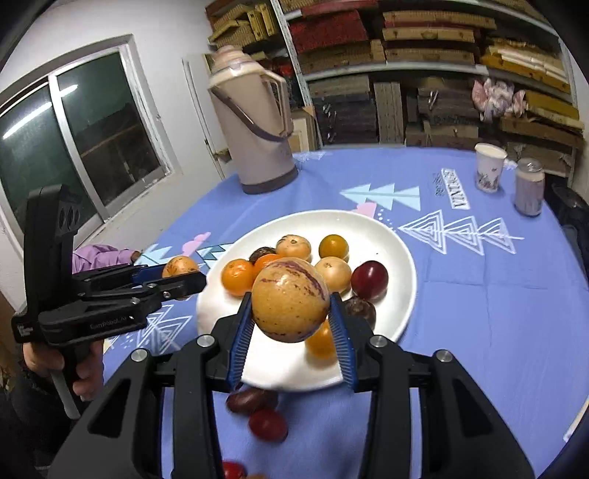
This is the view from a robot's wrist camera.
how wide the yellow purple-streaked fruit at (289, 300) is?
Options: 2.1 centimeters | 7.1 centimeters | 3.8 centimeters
3.8 centimeters
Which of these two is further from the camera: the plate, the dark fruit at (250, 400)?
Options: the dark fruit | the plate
the plate
